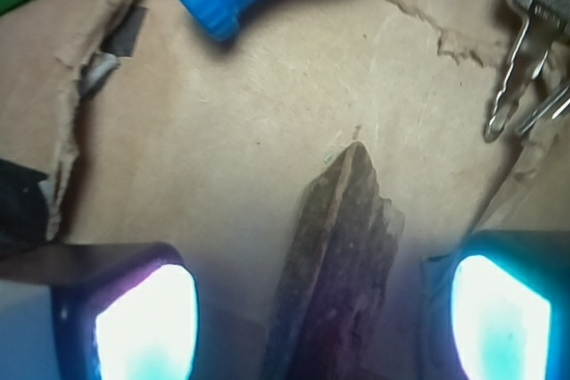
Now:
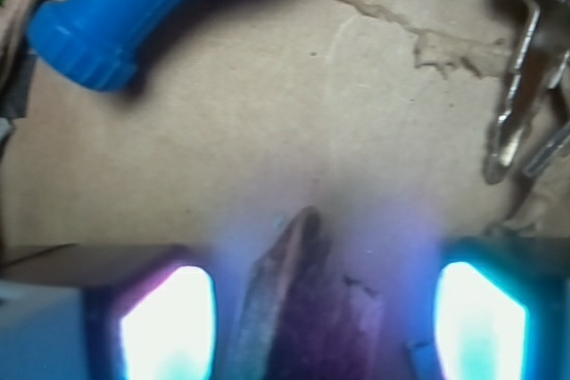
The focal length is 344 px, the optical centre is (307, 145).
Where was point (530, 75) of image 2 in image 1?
[518, 67]
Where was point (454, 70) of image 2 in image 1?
[464, 60]
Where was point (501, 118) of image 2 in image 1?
[497, 95]
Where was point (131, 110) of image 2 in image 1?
[222, 60]
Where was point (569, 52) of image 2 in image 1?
[547, 53]
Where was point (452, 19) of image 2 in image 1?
[466, 23]
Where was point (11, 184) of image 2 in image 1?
[109, 109]
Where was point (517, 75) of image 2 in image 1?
[511, 65]
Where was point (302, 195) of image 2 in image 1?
[347, 137]
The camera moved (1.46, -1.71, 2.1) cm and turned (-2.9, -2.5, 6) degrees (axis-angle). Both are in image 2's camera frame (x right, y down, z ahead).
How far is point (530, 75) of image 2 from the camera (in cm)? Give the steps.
Match in image 1: (518, 67)
Lens distortion: too large to triangulate
Estimated depth ≈ 6.1 cm
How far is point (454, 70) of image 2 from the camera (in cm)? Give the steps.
Match in image 1: (464, 60)
Lens distortion: small
Corrected for the turn = (464, 60) rotated by (2.9, 2.5, -6) degrees = (474, 22)
Parallax in y = 22 - 70 = -48 px
Pixels from centre = 22 - 145 = -123 px
Depth = (focal length × move down - pixels from centre × move ahead) / parallax = (344 × (-1.71) - (-123) × 2.1) / (-48) = (-588.24 - (-258.3)) / (-48) = -329.94 / (-48) = 6.9 cm
